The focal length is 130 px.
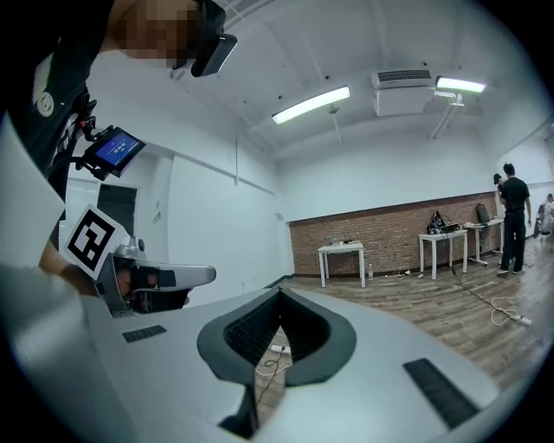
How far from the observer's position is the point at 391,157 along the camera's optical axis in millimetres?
2049

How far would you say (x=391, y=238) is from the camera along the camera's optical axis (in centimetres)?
215.6

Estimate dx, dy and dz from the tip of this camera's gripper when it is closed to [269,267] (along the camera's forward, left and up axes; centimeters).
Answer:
(251.1, 20.6, -86.3)

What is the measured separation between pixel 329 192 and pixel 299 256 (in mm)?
1676

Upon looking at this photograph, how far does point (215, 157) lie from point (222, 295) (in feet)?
6.689

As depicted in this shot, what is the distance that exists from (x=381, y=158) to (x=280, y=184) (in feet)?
8.021

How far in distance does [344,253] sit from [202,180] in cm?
296.4

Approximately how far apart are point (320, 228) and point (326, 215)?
330mm

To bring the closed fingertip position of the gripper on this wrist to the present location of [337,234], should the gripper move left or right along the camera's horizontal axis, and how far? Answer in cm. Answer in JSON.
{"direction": "right", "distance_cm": 127.5}

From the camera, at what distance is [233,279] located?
1.817 meters

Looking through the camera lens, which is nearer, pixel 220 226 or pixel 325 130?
pixel 220 226

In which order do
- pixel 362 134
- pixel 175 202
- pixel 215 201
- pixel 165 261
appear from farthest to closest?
pixel 362 134 → pixel 215 201 → pixel 175 202 → pixel 165 261

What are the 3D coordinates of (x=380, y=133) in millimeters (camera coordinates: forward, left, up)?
(2127, -2246, 2018)

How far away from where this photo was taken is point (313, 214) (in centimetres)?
289.9

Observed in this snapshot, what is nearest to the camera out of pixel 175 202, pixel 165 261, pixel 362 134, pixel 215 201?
pixel 165 261

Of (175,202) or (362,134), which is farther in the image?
(362,134)

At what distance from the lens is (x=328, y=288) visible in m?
2.210

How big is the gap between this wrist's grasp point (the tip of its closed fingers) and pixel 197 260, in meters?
1.681

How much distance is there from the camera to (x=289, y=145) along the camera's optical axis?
2.816 metres

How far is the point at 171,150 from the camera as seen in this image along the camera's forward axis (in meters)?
1.194

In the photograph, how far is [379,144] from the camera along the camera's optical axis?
7.082 ft

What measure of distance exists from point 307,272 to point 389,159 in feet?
10.332

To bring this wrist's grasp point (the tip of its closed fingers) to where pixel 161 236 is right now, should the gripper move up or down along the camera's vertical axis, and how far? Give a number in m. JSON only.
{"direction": "down", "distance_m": 0.098}

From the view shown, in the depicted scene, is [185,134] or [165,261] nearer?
[165,261]

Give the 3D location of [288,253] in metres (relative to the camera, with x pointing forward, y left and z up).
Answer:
(3.208, -0.221, -0.736)

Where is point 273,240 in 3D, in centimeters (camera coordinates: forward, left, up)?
(290.6, 13.3, -36.9)

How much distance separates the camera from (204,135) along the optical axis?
62.35 inches
